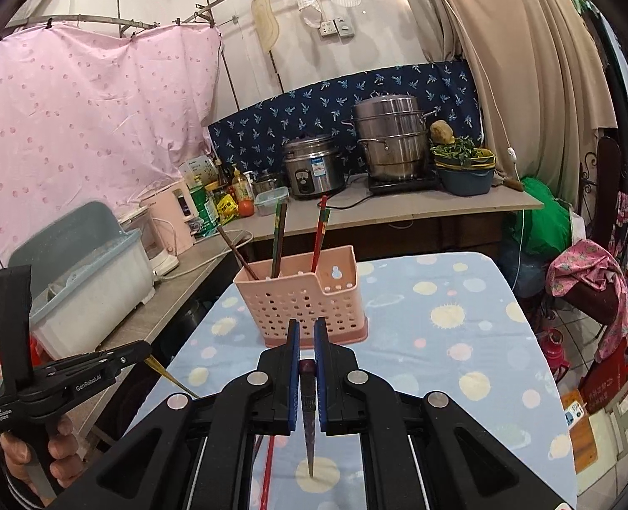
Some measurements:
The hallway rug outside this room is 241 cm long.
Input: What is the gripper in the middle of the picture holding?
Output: It is holding a thin, dark stick with a pointed lower end between its jaws.
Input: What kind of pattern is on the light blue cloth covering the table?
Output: It has a pattern of scattered round, planet-like spots in pale colours.
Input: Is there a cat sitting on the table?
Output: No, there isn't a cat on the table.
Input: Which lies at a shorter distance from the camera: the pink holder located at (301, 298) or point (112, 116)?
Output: the pink holder located at (301, 298)
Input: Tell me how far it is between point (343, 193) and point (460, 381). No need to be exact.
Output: 91 cm
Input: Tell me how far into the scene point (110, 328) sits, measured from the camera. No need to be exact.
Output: 45 cm
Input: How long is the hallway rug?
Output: 241 cm
